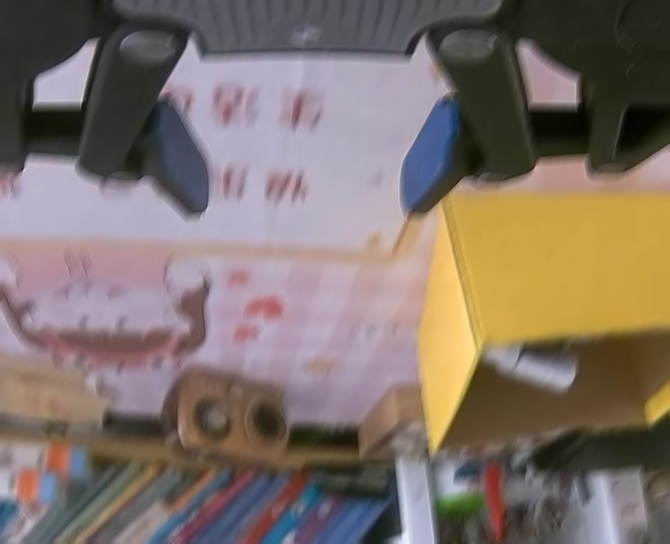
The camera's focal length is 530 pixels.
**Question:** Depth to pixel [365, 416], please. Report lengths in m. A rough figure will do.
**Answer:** about 0.69 meters

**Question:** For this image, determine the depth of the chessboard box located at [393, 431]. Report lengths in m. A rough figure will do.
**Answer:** about 0.62 meters

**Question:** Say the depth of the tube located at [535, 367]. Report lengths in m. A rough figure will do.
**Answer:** about 0.43 meters

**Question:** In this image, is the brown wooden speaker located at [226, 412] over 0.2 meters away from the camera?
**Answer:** yes

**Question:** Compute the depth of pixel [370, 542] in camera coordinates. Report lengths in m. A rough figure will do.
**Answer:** about 0.74 meters

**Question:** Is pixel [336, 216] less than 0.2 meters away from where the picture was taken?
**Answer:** no

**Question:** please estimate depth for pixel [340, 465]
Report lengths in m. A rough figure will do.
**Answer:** about 0.73 meters

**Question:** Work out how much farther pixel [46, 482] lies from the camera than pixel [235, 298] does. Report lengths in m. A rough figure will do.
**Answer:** about 0.15 meters

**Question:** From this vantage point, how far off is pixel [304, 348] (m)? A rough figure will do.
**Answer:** about 0.53 meters

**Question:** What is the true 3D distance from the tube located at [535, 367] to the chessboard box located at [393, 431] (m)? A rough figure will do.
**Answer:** about 0.24 meters

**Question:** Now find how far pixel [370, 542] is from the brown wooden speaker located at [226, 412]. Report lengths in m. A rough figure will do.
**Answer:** about 0.37 meters

